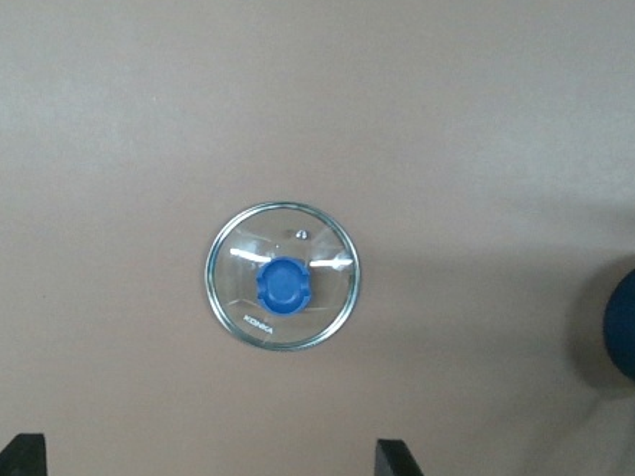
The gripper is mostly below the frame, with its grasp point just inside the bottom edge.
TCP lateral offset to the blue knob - Right 5.0 cm
